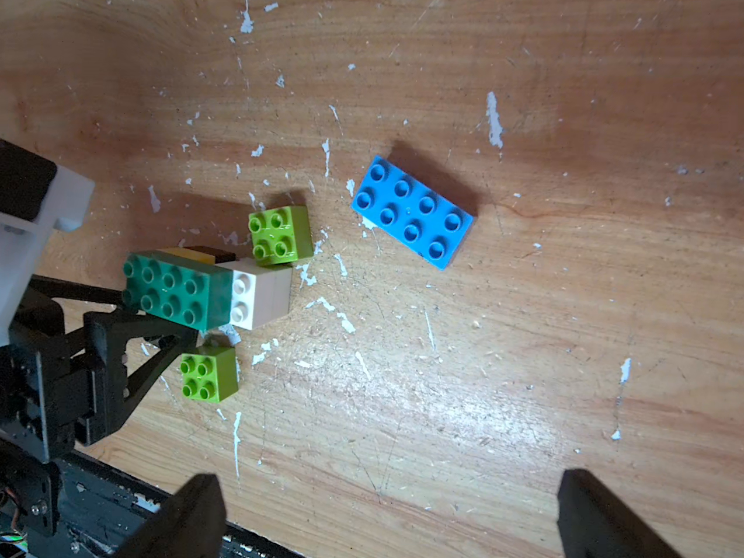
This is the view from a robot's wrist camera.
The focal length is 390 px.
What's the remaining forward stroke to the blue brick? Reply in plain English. Roughly 14.5 cm ahead of the tips.
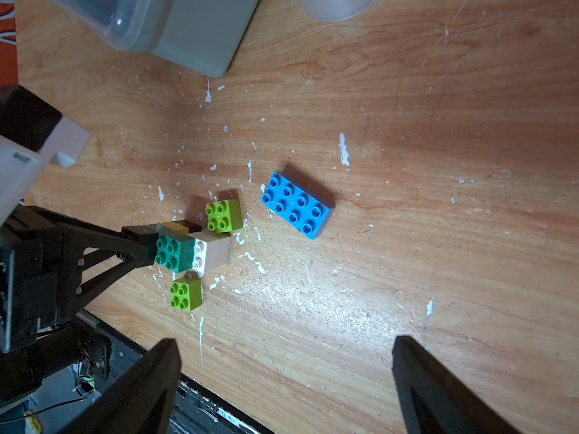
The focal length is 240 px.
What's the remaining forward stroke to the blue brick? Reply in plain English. Roughly 14.2 cm ahead of the tips.
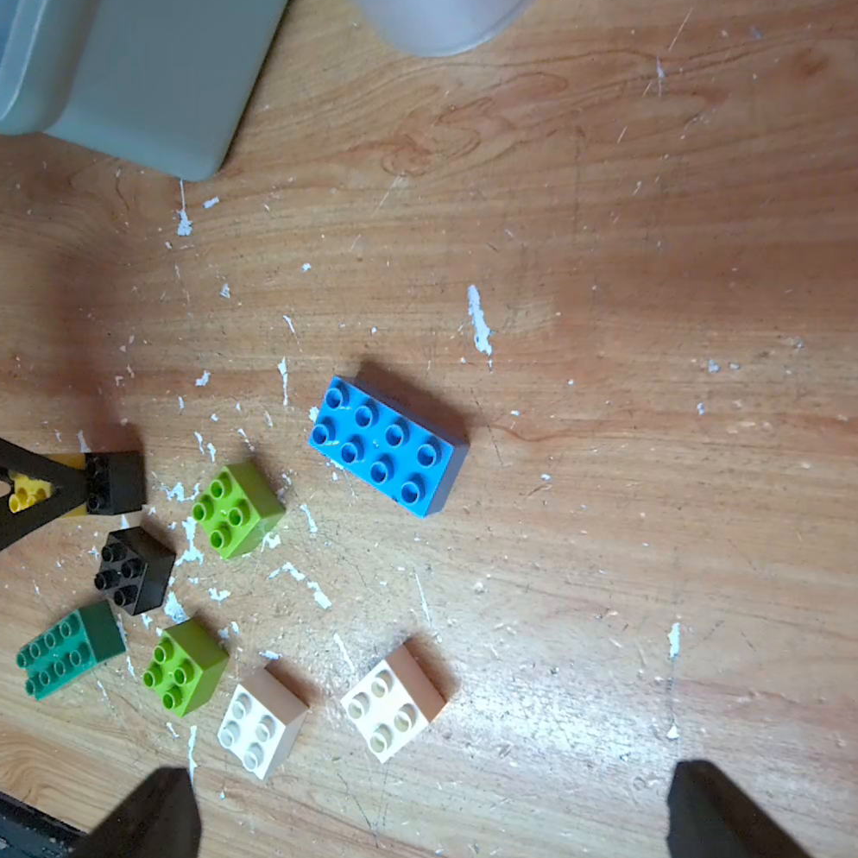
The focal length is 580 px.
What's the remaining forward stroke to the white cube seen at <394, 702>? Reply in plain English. Roughly 11.9 cm ahead of the tips.
